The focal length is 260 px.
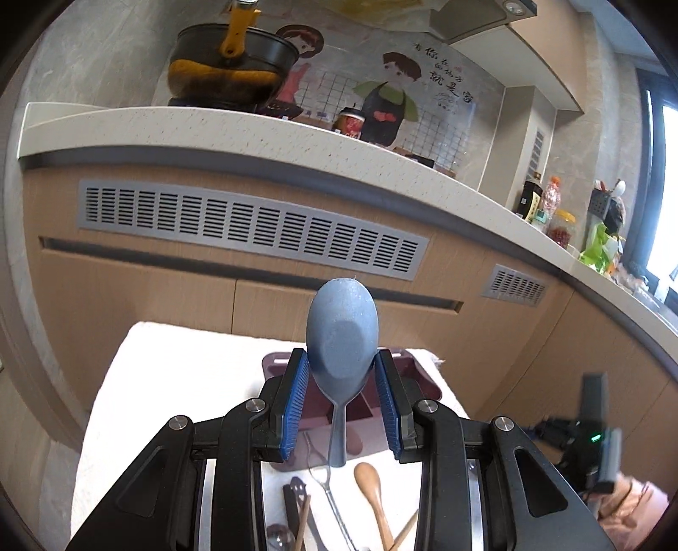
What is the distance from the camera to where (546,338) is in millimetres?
618

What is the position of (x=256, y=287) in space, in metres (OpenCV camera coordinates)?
(-0.128, 0.001, 0.388)

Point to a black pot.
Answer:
(231,63)

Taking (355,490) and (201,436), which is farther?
(355,490)

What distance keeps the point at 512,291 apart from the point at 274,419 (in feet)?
2.113

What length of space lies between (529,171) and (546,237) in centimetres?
59.9

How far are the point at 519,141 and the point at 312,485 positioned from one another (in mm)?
1246

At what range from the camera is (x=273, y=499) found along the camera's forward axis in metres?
0.193

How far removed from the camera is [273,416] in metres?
0.072

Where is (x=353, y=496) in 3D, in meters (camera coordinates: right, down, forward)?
(0.015, 0.232, 0.221)

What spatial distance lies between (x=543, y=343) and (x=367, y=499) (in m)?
0.737

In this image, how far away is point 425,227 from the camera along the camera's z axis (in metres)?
0.404

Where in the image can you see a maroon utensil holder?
[418,374]

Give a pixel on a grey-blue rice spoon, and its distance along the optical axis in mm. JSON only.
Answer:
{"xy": [342, 334], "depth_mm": 110}

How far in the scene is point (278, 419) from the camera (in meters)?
0.071

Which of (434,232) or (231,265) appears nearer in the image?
(231,265)

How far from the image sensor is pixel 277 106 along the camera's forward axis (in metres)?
0.698

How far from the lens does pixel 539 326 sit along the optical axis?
65.1cm

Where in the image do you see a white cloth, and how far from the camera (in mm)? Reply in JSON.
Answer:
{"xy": [178, 373], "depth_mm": 292}

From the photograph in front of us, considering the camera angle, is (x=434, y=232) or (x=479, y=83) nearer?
(x=434, y=232)

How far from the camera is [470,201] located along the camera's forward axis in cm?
37.1
